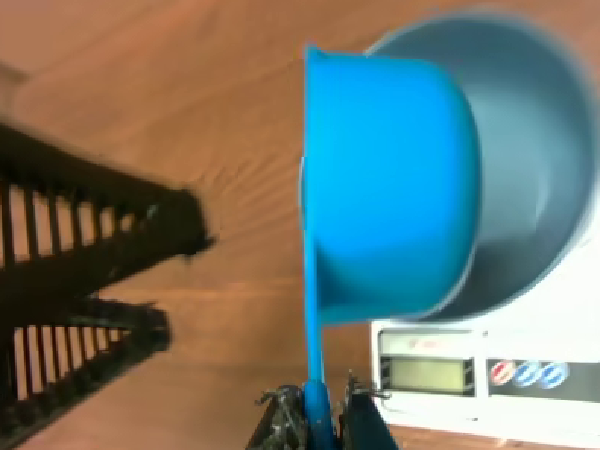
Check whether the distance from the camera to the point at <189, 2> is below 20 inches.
no
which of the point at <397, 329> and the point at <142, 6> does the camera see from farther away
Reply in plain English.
The point at <142, 6>, it's more distant.
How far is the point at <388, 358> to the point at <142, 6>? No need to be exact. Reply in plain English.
~22 inches
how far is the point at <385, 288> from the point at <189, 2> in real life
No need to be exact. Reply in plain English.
Estimated: 23 inches.
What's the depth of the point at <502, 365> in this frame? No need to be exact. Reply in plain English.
I'd say 11 inches.
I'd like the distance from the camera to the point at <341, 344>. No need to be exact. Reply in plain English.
Estimated at 15 inches.
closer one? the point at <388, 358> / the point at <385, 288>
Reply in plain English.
The point at <385, 288>, by the look of it.
